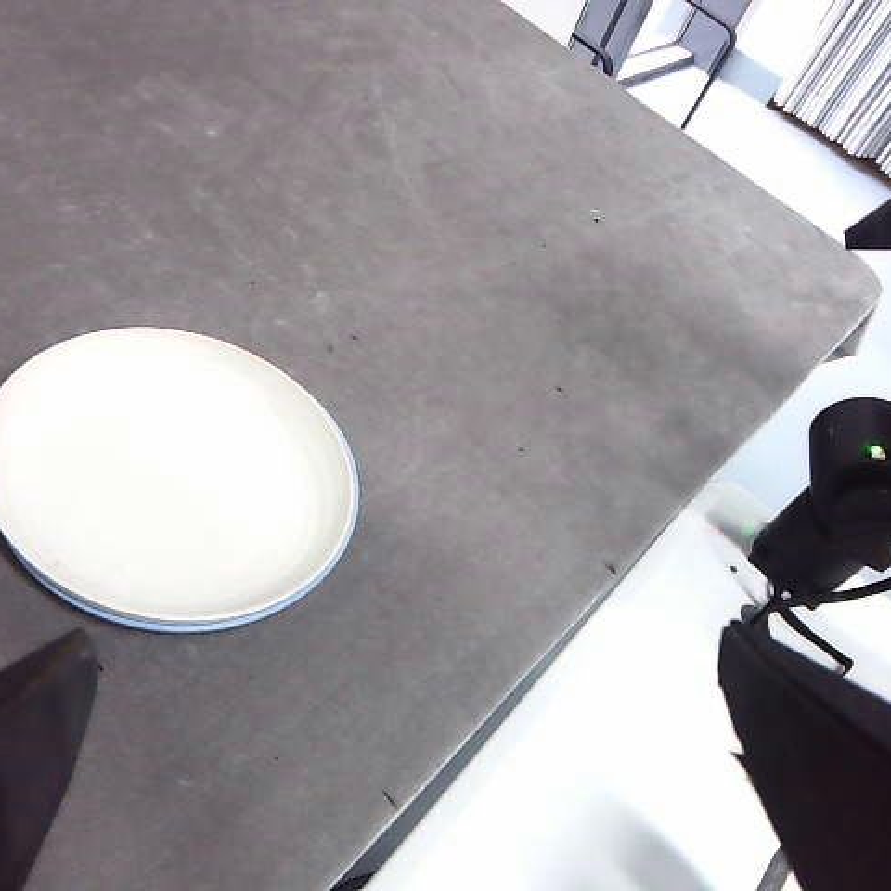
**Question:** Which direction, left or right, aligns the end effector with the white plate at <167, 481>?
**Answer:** Left

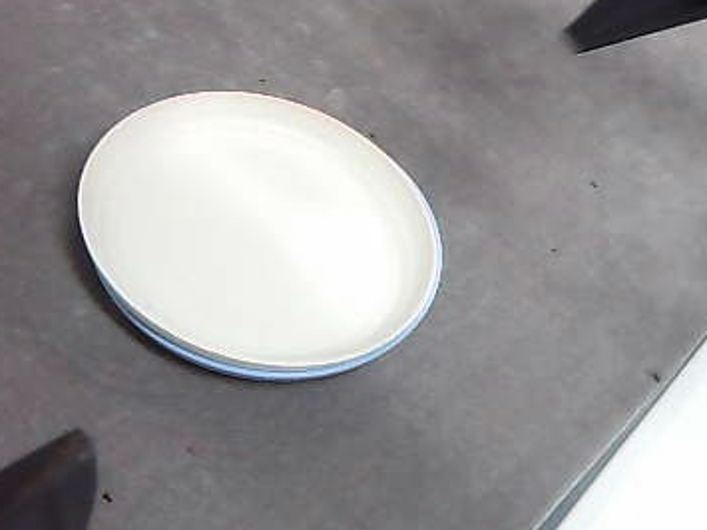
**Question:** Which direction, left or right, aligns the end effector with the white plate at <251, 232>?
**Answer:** Left

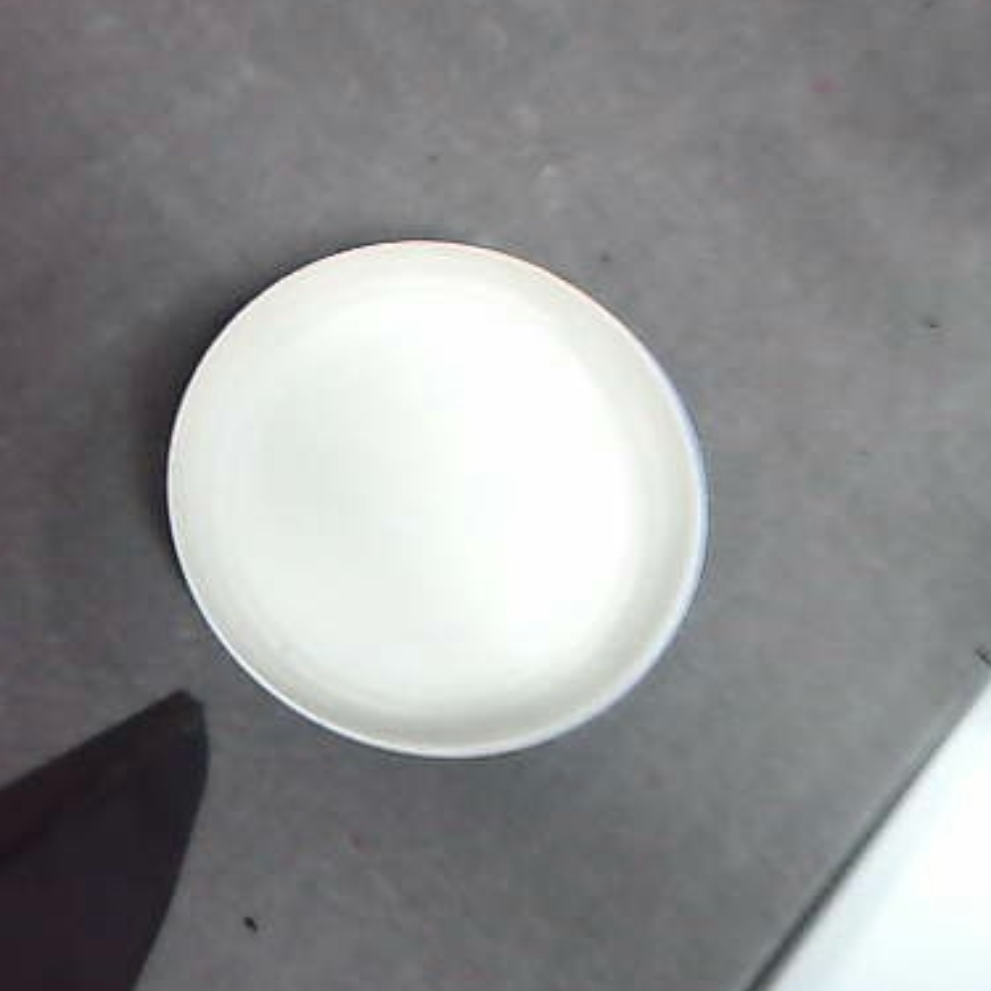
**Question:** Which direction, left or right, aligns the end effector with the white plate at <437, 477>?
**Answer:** Left

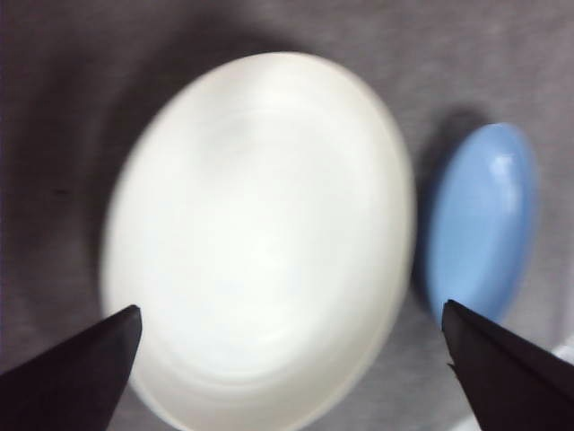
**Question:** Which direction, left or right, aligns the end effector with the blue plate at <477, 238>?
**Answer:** Right

